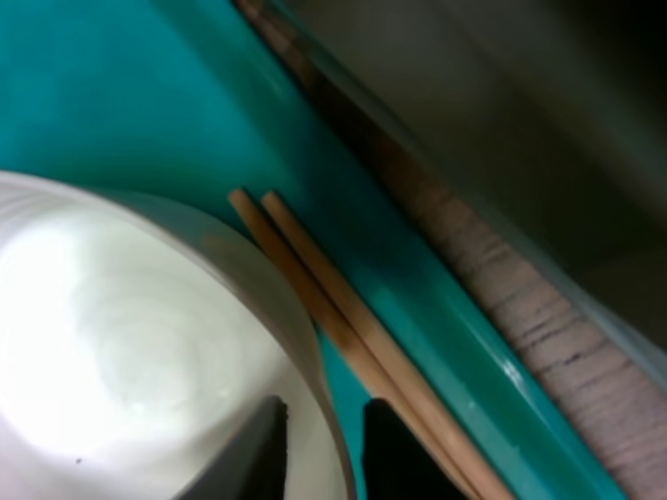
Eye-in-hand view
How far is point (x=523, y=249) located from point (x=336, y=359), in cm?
The distance is about 5.4 centimetres.
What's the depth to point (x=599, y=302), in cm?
About 10.9 centimetres from the camera.
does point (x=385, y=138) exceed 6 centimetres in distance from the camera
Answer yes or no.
Yes
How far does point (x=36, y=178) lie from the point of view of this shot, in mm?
Point (x=36, y=178) sits about 103 millimetres away.
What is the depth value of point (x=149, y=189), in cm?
Point (x=149, y=189) sits about 10.9 centimetres away.
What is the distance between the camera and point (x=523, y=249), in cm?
Approximately 10.8 centimetres.
